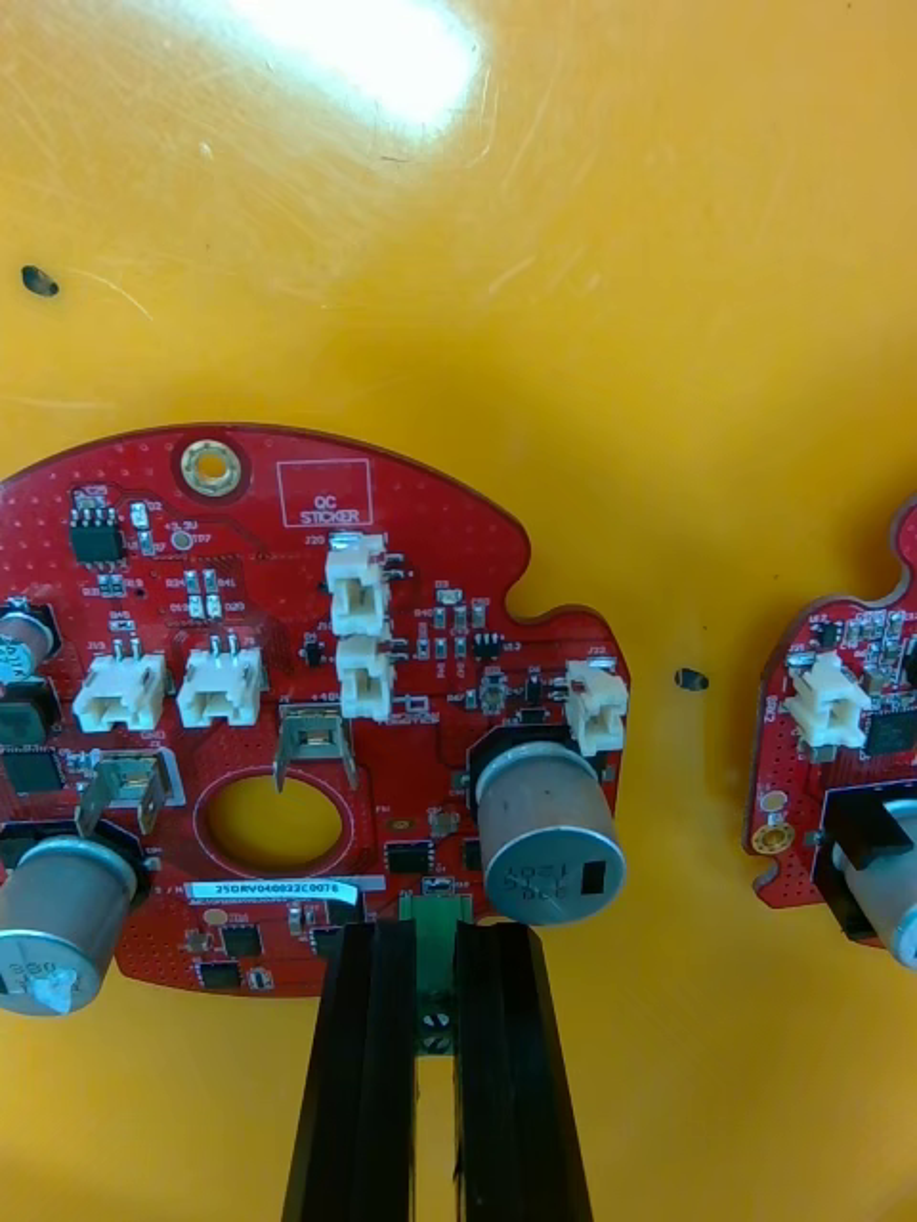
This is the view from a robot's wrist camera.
> Check whether the silver cylindrical component near (545,829) measures more than 0.025m from side to side.
(1) No
(2) Yes
1
> What is the depth value of the silver cylindrical component near (545,829)?
(1) 0.080m
(2) 0.036m
(3) 0.174m
(4) 0.017m
1
> Depth of the circuit board near (172,566) from the viewer?
(1) 0.045m
(2) 0.083m
(3) 0.152m
2
